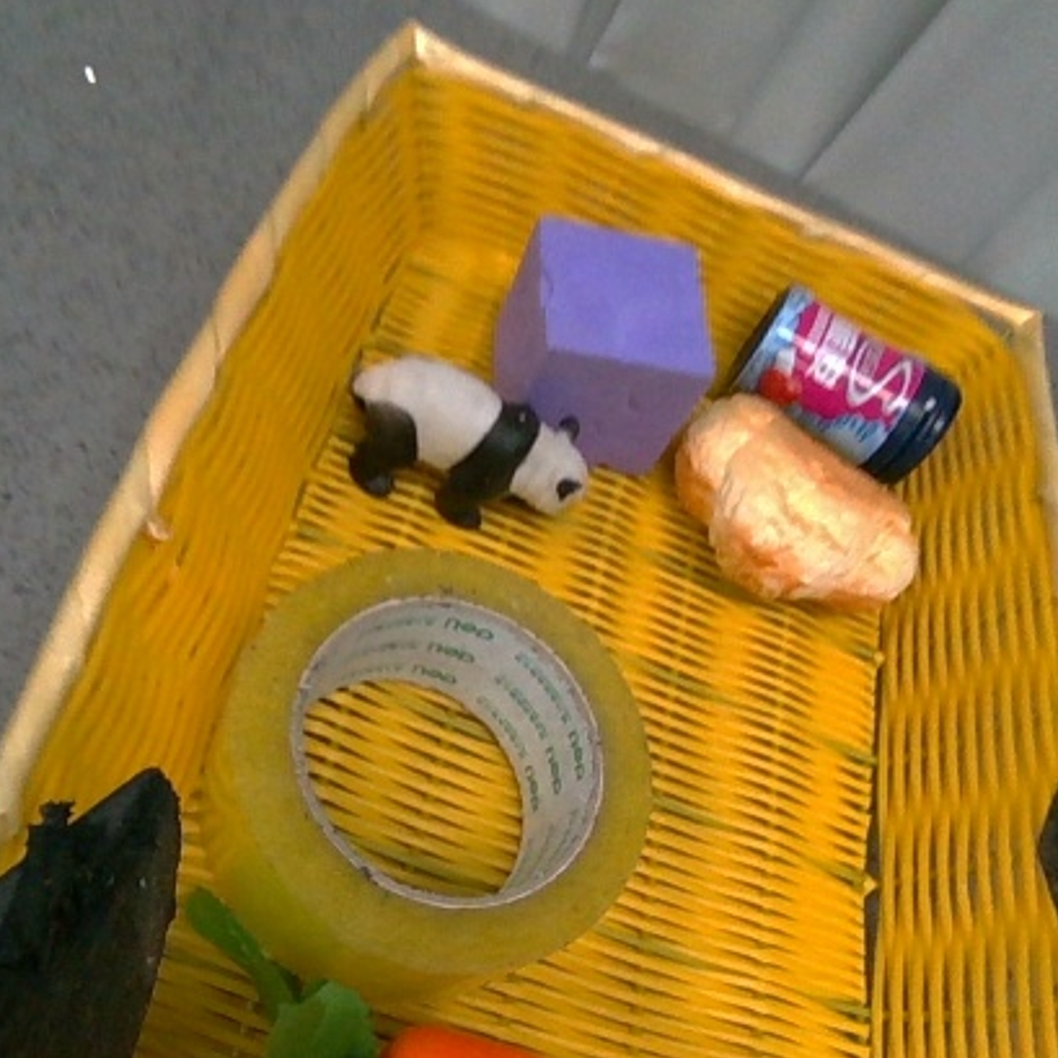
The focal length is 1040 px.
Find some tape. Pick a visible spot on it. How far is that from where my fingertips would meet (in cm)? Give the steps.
Where the fingertips would meet: pixel (608, 810), depth ~ 10.2 cm
Tape: pixel (443, 622), depth ~ 27.6 cm
Ahead = object depth - fingertip depth = 27.6 - 10.2 = 17.4 cm
Right of the fingertips ~ -2.6 cm
Down from the fingertips ~ -1.9 cm
Total distance = sqrt(ahead**2 + right**2 + down**2) = sqrt(17.4**2 + (-2.6)**2 + (-1.9)**2) = 17.7 cm
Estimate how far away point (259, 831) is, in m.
0.22
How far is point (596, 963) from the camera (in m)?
0.29
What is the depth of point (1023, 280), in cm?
55.0
